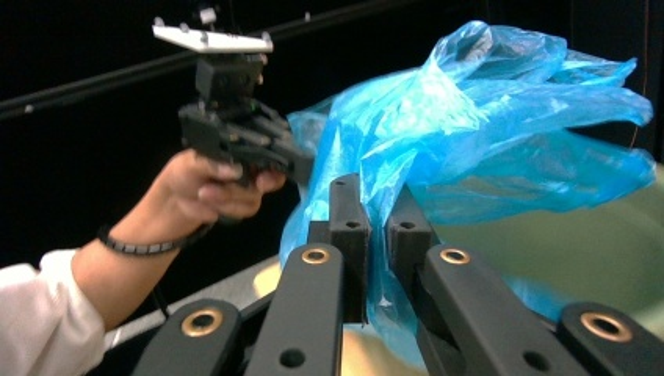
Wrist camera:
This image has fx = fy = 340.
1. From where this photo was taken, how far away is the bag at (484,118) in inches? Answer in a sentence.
I'd estimate 4.2 inches.
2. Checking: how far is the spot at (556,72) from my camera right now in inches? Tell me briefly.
Looks like 5.9 inches.
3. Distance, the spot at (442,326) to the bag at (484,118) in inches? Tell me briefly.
Roughly 2.6 inches in a straight line.
